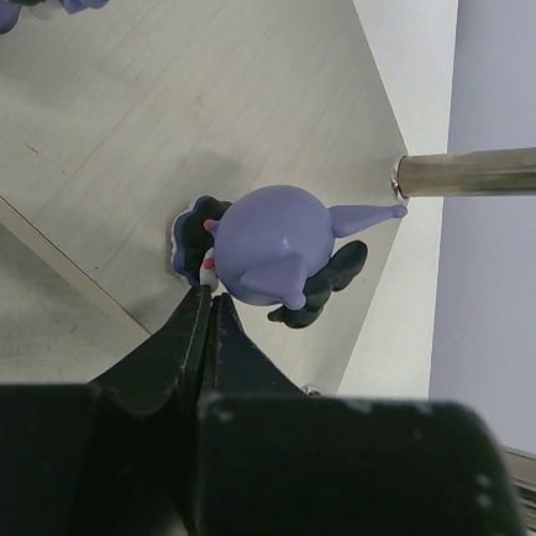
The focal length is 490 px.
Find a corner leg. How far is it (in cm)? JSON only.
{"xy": [514, 171], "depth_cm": 25.5}
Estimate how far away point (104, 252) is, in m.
0.140
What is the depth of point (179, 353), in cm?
9.3
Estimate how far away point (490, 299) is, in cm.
56.1
